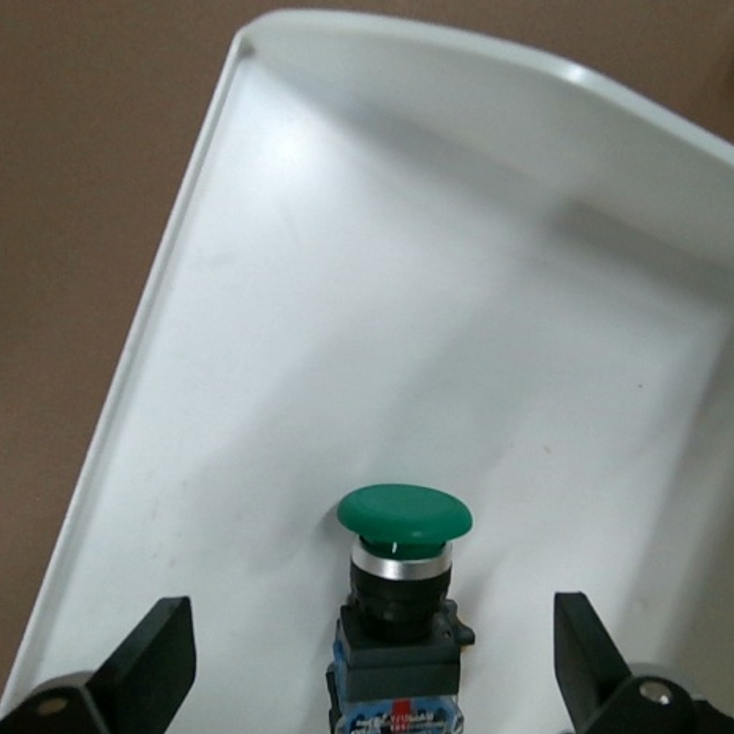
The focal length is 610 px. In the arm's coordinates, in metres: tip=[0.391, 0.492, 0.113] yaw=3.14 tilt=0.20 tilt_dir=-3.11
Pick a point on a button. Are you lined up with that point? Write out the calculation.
Button: pixel (399, 609)
Spot straight below the gripper: (370, 596)
Error right in the picture ~ 0.008 m
Error up in the picture ~ -0.004 m
Picture right, in the arm's axes = (cos(yaw), sin(yaw)) = (cos(3.14), sin(3.14)) = (-1.000, 0.002)
Picture up, in the arm's axes = (-sin(yaw), cos(yaw)) = (-0.002, -1.000)
Move = error right * picture right + error up * picture up = 0.008 * (-1.000, 0.002) + (-0.004) * (-0.002, -1.000) = (-0.008, 0.004) m
New position = tip + move = (0.391, 0.492) + (-0.008, 0.004) = (0.383, 0.496) m
Distance to move = sqrt((-0.008)**2 + 0.004**2) = 0.009 m
Lined up (within 0.02 m)? 0.009 < 0.02, so yes
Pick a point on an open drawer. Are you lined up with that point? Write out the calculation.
Open drawer: pixel (299, 315)
Spot straight below the gripper: (370, 596)
Error right in the picture ~ -0.015 m
Error up in the picture ~ 0.077 m
Picture right, in the arm's axes = (cos(yaw), sin(yaw)) = (cos(3.14), sin(3.14)) = (-1.000, 0.002)
Picture up, in the arm's axes = (-sin(yaw), cos(yaw)) = (-0.002, -1.000)
Move = error right * picture right + error up * picture up = -0.015 * (-1.000, 0.002) + 0.077 * (-0.002, -1.000) = (0.015, -0.077) m
New position = tip + move = (0.391, 0.492) + (0.015, -0.077) = (0.406, 0.415) m
Distance to move = sqrt(0.015**2 + (-0.077)**2) = 0.078 m
Lined up (within 0.02 m)? 0.078 >= 0.02, so no
